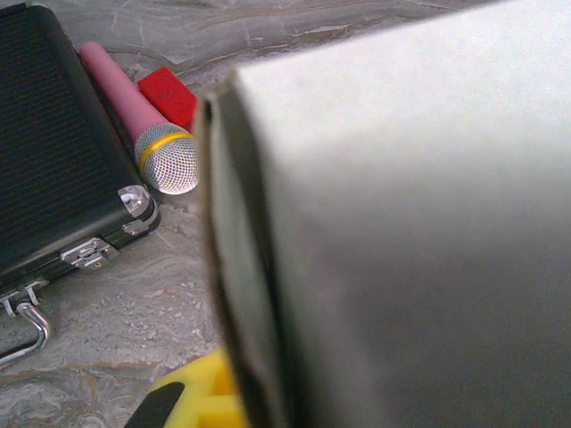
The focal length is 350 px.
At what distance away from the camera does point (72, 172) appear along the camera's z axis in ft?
0.740

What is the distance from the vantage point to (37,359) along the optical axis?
24.4 cm

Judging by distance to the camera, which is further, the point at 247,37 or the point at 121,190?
the point at 247,37

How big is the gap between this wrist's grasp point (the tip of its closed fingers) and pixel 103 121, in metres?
0.224

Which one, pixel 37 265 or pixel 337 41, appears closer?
pixel 37 265

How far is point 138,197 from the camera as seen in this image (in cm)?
23.1

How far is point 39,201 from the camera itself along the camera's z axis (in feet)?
0.712

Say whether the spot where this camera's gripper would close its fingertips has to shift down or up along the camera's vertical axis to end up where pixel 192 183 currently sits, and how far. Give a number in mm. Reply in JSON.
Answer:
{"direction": "up", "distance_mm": 60}

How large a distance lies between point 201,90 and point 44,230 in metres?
0.191

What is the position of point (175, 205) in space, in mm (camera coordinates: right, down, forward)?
(-96, -8, 293)

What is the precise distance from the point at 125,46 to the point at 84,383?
12.04 inches

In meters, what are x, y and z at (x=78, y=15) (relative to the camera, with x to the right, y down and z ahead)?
(-0.218, -0.205, 0.356)

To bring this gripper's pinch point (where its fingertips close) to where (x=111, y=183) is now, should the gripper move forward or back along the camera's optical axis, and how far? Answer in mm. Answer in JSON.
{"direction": "forward", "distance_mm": 133}

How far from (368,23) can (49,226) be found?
0.367m

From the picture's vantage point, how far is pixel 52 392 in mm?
238

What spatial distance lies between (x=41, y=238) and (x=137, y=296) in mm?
80

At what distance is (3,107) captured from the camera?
0.236m

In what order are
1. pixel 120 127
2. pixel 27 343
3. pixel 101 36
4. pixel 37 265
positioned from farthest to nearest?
pixel 101 36, pixel 120 127, pixel 27 343, pixel 37 265

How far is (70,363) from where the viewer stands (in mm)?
245

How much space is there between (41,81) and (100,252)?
0.130m

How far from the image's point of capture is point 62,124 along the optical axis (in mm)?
237

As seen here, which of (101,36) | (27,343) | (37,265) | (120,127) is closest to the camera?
(37,265)

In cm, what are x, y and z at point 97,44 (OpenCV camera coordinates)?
(-18.0, -16.0, 32.4)

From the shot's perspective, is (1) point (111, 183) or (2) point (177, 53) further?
(2) point (177, 53)

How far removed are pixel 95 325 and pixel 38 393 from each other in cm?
5.3

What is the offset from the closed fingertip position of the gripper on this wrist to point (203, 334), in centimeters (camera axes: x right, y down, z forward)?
(-6.5, 5.4, 16.7)

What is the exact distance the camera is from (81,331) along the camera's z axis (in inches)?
9.95
